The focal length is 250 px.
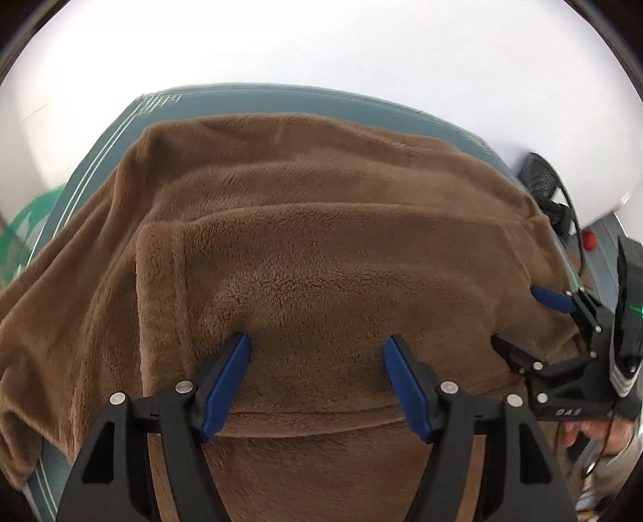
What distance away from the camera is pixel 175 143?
145 millimetres

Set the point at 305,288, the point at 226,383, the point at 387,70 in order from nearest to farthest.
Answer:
the point at 226,383 < the point at 305,288 < the point at 387,70

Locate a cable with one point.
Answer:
[543,177]

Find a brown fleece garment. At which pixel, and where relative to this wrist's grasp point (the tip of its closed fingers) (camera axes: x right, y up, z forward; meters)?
(322, 225), offset (0.002, 0.059, -0.001)

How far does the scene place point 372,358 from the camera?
4.54 inches

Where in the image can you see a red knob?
(591, 240)

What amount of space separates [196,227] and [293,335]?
2.79 inches

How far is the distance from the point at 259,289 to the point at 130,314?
0.076 meters

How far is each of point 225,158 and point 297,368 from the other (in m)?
0.157

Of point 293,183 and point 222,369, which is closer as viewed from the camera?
point 222,369

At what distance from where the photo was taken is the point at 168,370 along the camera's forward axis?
3.32 inches

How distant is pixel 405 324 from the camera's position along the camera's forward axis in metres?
0.125

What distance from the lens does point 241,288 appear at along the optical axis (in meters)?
0.109

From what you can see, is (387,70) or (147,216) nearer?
(147,216)

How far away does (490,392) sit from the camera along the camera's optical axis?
123mm

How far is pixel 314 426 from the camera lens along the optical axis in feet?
0.317

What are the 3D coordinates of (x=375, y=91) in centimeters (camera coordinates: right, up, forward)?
(11.1, 35.0, 37.6)

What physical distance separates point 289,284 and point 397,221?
7.7cm

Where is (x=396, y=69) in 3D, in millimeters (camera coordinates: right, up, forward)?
(147, 382, 333)

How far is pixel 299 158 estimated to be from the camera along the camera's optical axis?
0.185 m

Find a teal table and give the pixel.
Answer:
[121, 133]
